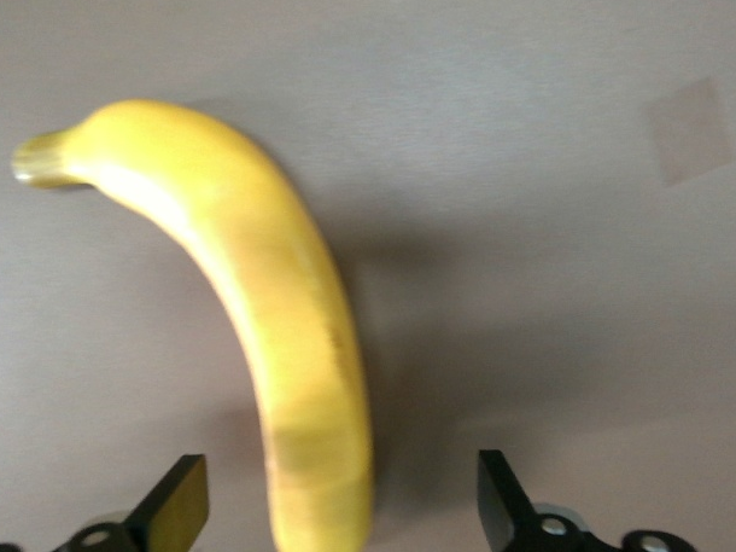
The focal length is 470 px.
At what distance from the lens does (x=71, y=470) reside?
19.6 cm

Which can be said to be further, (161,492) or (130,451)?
(130,451)

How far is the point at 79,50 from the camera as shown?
0.17 m

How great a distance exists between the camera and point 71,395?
0.19 meters

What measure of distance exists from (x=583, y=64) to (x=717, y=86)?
0.04m

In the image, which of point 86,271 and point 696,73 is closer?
point 696,73

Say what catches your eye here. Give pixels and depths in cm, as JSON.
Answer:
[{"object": "banana", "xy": [286, 318], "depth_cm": 14.3}]

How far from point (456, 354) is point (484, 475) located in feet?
0.16

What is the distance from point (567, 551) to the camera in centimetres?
9.4

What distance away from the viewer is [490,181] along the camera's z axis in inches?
6.43

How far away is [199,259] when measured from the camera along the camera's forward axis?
5.77 inches

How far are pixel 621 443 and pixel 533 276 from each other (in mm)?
76

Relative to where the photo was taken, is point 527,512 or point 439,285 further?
point 439,285

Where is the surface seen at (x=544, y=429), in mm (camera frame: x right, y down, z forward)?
(68, 59, 178)

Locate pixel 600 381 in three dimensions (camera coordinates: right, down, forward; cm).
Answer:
(8.7, 3.9, 17.3)

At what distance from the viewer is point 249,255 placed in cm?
14.2

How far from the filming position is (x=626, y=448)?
176 millimetres

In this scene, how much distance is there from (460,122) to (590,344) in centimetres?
9.3
